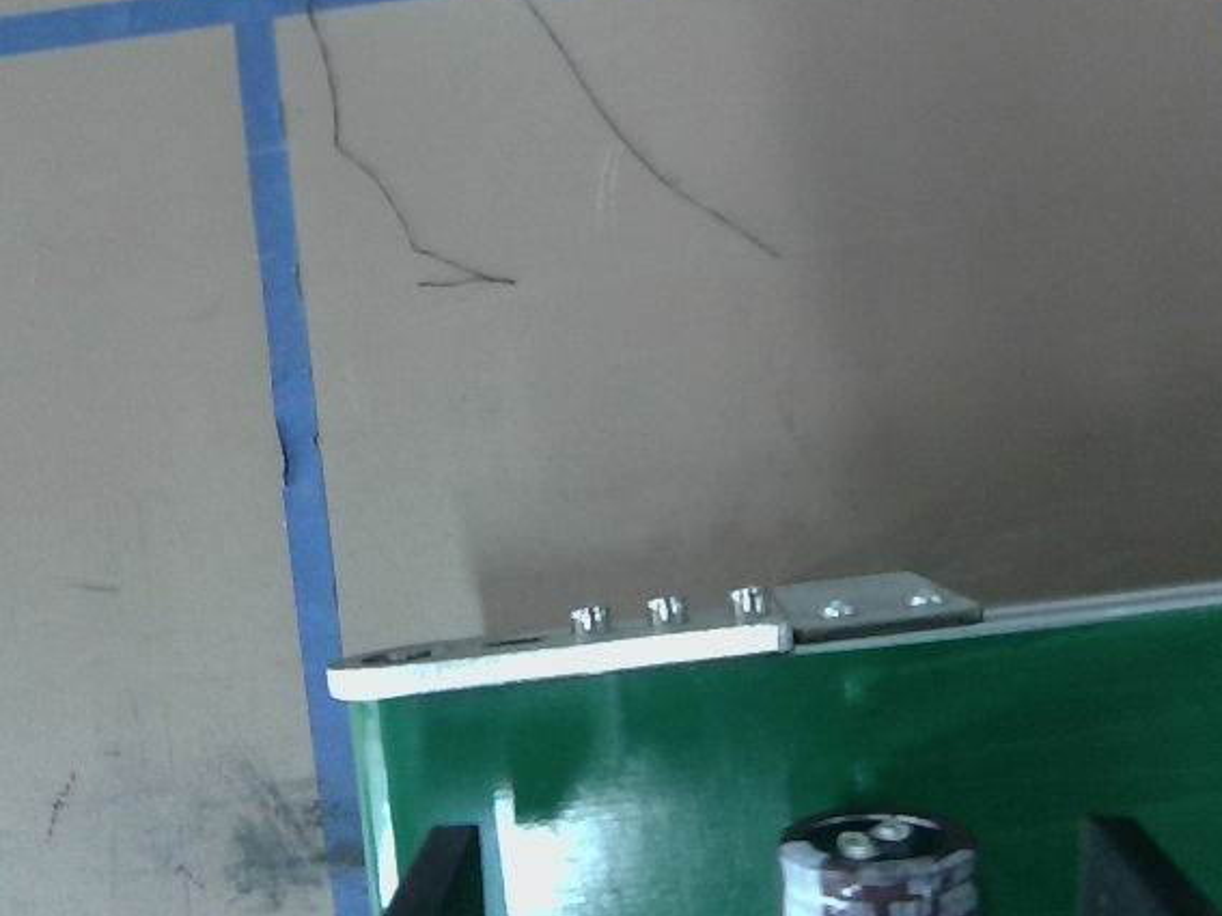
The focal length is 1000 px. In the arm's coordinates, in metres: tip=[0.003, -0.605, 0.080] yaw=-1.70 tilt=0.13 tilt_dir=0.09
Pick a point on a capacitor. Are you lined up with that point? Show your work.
Capacitor: at (882, 910)
Going straight down, the gripper lands at: (769, 822)
Error right in the image ≈ 0.018 m
Error up in the image ≈ -0.011 m
Image right, in the arm's axes = (cos(yaw), sin(yaw)) = (cos(-1.70), sin(-1.70)) = (-0.129, -0.992)
Image up, in the arm's axes = (-sin(yaw), cos(yaw)) = (0.992, -0.129)
Move = error right · image right + error up · image up = 0.018 · (-0.129, -0.992) + (-0.011) · (0.992, -0.129) = (-0.013, -0.016) m
New position = tip + move = (0.003, -0.605) + (-0.013, -0.016) = (-0.010, -0.621) m
Length of the move = √((-0.013)² + (-0.016)²) = 0.021 m
Lined up (within 0.02 m)? 0.021 ≥ 0.02, so no
